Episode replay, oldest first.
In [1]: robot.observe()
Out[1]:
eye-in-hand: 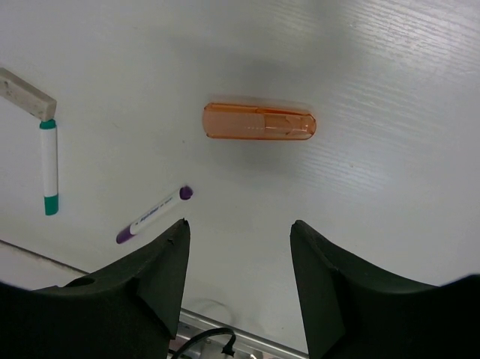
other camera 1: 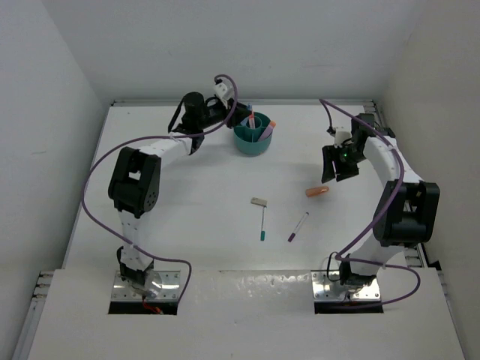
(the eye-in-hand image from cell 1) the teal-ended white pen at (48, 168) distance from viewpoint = 299 mm
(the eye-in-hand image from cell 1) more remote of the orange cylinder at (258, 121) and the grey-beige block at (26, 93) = the grey-beige block
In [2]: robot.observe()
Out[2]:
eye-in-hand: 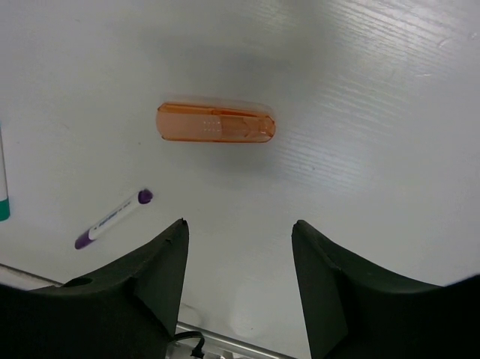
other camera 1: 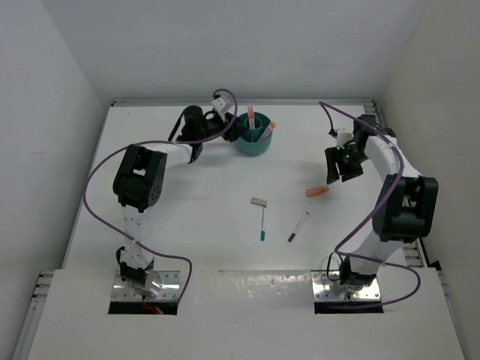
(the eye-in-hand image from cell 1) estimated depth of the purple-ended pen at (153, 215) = 297 mm
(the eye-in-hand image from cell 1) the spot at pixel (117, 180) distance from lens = 294 mm
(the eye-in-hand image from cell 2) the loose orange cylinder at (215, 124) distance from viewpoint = 205 mm
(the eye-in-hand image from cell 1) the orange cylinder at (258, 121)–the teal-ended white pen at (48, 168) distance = 229 mm
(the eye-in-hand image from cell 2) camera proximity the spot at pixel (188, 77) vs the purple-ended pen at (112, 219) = the spot at pixel (188, 77)
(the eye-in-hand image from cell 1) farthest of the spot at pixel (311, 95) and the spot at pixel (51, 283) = the spot at pixel (51, 283)
